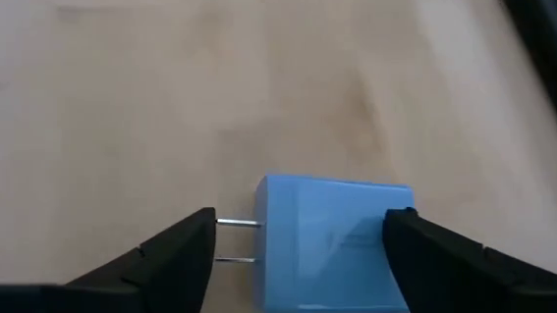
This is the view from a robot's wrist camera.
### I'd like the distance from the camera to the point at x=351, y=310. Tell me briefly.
3.9 in, roughly.

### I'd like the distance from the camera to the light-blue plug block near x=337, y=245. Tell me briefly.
4.1 in, roughly.

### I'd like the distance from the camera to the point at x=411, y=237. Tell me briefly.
3.4 in, roughly.

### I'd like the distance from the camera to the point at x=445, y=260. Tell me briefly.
2.9 in, roughly.

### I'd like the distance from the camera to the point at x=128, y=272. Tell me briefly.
2.4 in, roughly.

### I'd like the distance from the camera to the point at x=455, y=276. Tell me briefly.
2.7 in, roughly.

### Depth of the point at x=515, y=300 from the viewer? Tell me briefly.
I'd say 2.2 in.

